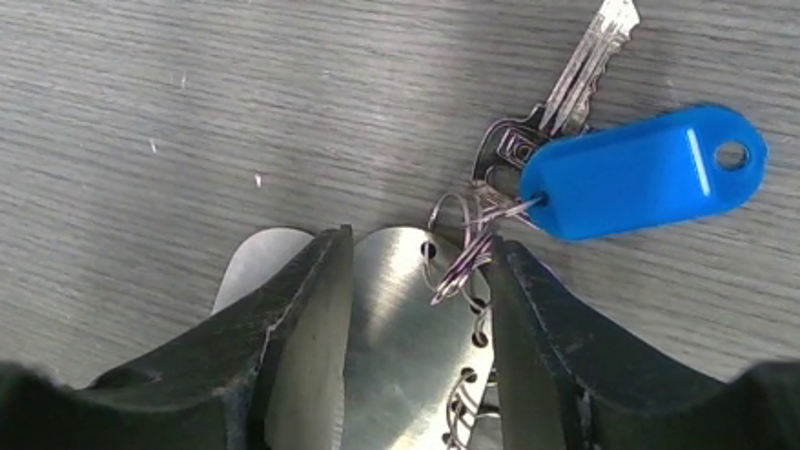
Query: Listing them left to right as the camera sees them, which should I name first, the blue tag at (689, 163) or the small silver key at (511, 143)?
Result: the small silver key
Query: If someone at the camera is told to take the leftmost of the two, which do they pick, the small silver key at (511, 143) or the blue tag at (689, 163)?
Result: the small silver key
